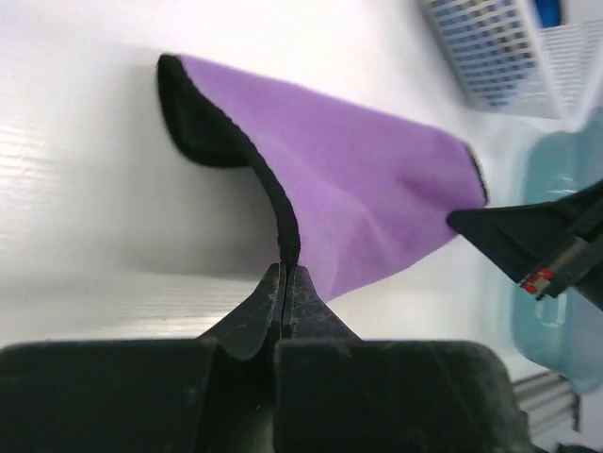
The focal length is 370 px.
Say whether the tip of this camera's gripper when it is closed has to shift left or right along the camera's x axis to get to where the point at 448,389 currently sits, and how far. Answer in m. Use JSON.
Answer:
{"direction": "right", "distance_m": 0.018}

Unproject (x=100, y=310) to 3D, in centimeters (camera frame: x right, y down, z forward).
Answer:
(-12.0, 4.7, 21.6)

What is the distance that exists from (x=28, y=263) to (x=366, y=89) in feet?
0.987

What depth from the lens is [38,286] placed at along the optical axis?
0.648ft

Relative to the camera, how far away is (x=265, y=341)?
0.246 feet

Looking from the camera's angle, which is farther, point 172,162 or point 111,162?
point 172,162

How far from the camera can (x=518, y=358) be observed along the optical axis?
21.77 inches

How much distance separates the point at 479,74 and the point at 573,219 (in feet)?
0.641

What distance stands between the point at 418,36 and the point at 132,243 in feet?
1.180

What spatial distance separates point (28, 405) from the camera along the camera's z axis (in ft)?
0.100

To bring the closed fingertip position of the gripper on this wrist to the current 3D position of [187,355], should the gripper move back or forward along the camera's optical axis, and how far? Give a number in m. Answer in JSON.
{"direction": "back", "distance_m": 0.116}

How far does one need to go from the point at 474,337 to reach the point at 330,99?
1.183 feet

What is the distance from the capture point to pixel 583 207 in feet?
0.847

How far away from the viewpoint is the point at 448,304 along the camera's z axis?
0.441 m

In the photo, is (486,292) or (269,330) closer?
(269,330)

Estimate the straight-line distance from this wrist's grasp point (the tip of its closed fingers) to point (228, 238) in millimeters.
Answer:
126

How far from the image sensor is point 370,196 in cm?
30.4

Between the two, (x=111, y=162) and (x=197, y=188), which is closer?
(x=111, y=162)

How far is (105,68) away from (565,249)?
0.315m

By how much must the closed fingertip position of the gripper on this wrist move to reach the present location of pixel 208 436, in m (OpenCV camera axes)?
(-0.004, 0.005, -0.111)

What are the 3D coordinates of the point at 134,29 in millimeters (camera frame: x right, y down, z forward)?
(-105, -124, 225)

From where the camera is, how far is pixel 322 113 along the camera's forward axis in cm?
29.7

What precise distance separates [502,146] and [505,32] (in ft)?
0.752

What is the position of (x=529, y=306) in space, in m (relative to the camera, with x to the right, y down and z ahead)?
(0.299, 0.098, 0.483)

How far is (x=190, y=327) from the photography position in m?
0.249

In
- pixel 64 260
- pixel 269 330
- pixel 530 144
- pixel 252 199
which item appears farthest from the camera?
pixel 530 144

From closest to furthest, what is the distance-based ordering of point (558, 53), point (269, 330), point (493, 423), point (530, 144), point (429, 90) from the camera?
point (493, 423) < point (269, 330) < point (429, 90) < point (558, 53) < point (530, 144)
